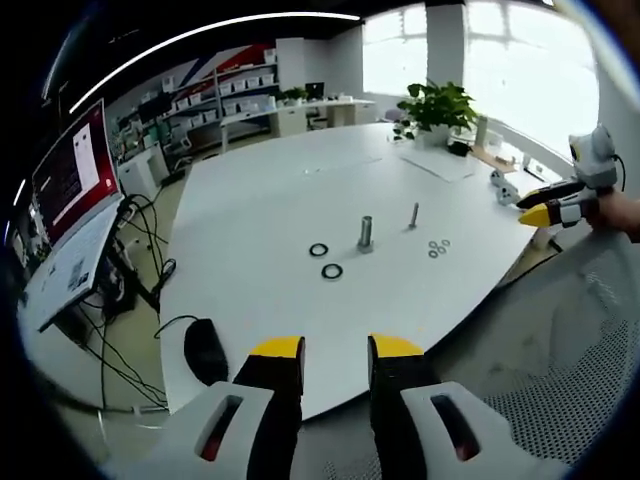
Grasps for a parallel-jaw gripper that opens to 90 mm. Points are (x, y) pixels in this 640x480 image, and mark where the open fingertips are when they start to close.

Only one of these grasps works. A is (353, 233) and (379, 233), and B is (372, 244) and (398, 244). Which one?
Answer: A

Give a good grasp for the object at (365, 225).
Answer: [[350, 232], [382, 233]]

